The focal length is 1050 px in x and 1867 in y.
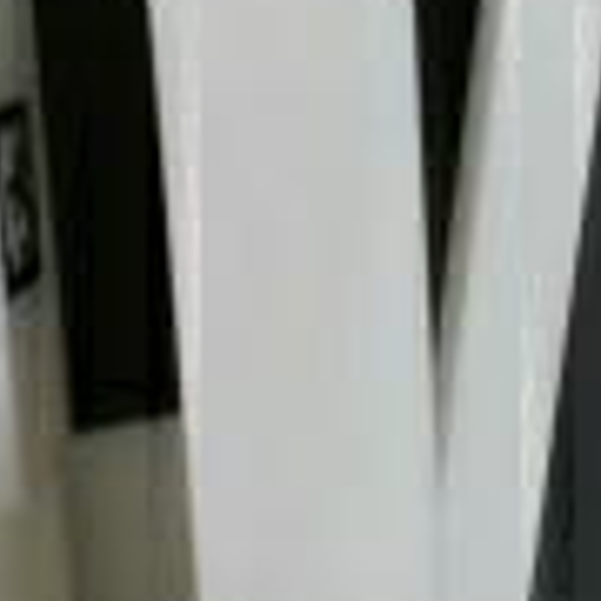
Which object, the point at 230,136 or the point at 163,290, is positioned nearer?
the point at 230,136

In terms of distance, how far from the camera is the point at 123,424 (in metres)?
0.227

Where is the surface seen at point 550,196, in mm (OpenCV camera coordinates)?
(46, -11, 192)

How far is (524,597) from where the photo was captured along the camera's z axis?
0.647 ft

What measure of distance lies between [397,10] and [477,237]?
0.076m

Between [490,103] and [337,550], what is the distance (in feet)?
0.270

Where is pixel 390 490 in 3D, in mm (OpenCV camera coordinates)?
(11, 13, 125)

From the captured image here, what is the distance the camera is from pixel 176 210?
0.123m

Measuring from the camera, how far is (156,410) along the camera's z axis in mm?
227

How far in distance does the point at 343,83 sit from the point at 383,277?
1.3cm

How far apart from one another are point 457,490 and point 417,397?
2.95 inches

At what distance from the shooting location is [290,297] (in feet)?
0.405

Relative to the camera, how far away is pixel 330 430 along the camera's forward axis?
124 millimetres

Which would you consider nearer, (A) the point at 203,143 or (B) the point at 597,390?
(A) the point at 203,143

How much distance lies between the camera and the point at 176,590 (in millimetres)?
225

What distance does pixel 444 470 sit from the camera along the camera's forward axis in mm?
197

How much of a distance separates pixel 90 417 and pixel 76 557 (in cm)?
1.7

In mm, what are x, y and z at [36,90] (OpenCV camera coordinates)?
(-52, -23, 219)

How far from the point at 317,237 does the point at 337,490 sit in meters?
0.017

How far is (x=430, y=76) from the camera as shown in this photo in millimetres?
222
